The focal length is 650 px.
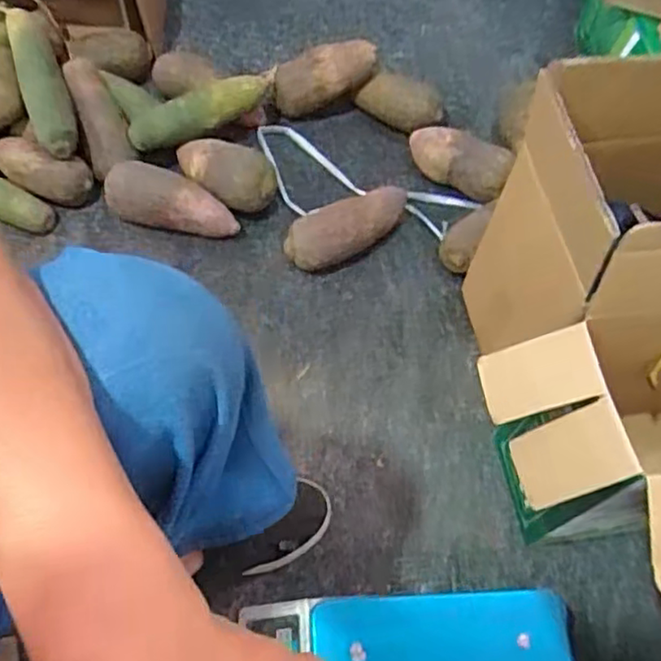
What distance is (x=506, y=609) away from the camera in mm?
565

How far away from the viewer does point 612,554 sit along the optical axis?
694 millimetres

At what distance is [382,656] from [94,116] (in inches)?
29.46

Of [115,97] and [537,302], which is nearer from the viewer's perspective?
[537,302]

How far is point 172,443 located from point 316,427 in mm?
468

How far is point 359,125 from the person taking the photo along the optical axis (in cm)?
97.5

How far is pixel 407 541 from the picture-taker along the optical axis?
68.6 cm

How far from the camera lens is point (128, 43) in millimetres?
974

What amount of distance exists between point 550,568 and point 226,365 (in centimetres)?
53.5

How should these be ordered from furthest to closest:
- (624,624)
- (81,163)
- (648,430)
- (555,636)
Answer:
(81,163) → (648,430) → (624,624) → (555,636)

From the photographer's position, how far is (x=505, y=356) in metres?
0.551

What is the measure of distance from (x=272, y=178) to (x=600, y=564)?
611 mm

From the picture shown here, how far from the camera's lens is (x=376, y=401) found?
76.6 cm

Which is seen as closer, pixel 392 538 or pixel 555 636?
pixel 555 636

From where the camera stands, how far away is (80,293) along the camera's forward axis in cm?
28.8

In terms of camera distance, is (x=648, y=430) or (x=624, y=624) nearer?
(x=624, y=624)

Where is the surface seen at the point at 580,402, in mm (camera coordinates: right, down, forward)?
(197, 58, 509)

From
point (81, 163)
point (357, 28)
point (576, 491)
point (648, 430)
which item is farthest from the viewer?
point (357, 28)

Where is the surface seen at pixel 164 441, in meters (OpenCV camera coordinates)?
(-0.075, 0.050, 0.290)

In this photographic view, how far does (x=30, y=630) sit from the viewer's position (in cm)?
19.8

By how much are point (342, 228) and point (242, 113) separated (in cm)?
26.5

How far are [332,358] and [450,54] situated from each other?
585mm

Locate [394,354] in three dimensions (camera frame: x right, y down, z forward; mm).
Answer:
(80, 32, 805)
